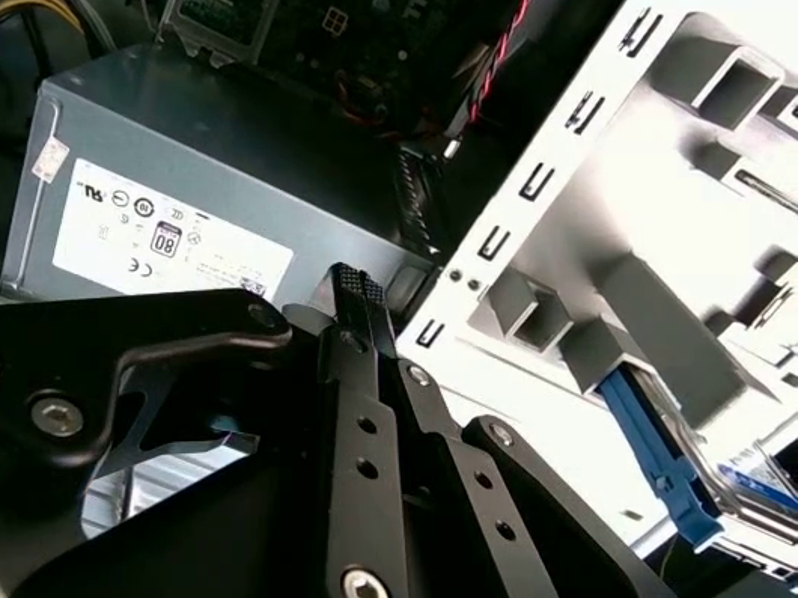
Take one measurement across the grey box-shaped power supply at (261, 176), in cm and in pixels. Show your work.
Actual span: about 14.9 cm
Endpoints: (24, 169), (395, 180)
Span in the image = sqrt((395 - 24)^2 + (180 - 169)^2) = 371 px
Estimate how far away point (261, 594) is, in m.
0.068
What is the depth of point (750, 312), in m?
0.374
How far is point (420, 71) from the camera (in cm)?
30.0
